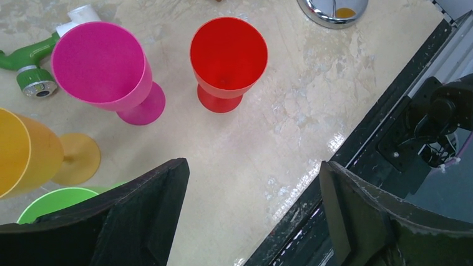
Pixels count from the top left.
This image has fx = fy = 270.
(1) If I widen the canvas only on the side where the yellow cup at <36, 162> lies relative to the gripper, do I extend the left or right edge?
Solution: Left
(2) Suppose the picture is reflected across a vertical line. Would the pink cup at <100, 65> then sit to the right or left of the red cup at <229, 47>?
Solution: Right
(3) To bring the red cup at <229, 47> into the middle of the view after focusing on the pink cup at <100, 65>, should I tell the operator to pan right or left?
Solution: Right
(4) Does a leftward nudge carry the yellow cup at <36, 162> away from the centre or toward the centre of the image?
Solution: Away from the centre
(5) A scan reads the image's pixels row by row starting from the top. Which does it reach first, the yellow cup at <36, 162> or the pink cup at <100, 65>?
Solution: The pink cup
